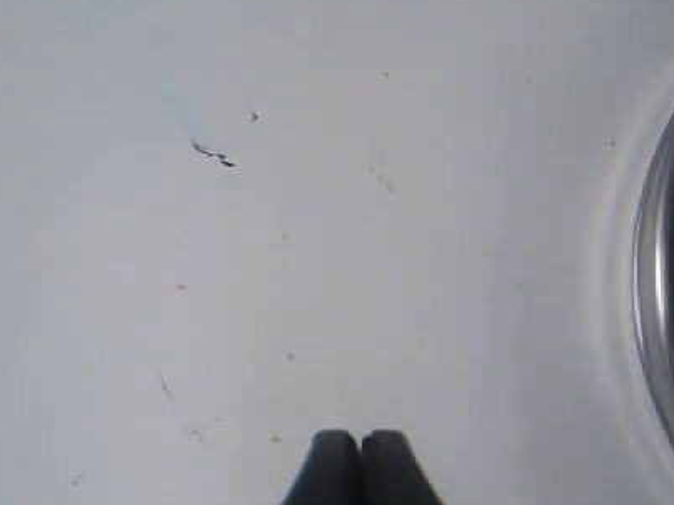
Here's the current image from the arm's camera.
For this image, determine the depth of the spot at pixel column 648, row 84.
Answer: 23.5 centimetres.
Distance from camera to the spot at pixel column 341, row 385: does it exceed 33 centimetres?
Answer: no
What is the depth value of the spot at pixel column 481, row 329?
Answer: Approximately 22.8 centimetres.
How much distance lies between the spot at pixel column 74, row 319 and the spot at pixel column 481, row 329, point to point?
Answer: Just about 11.7 centimetres.
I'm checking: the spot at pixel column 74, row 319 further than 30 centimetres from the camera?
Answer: no
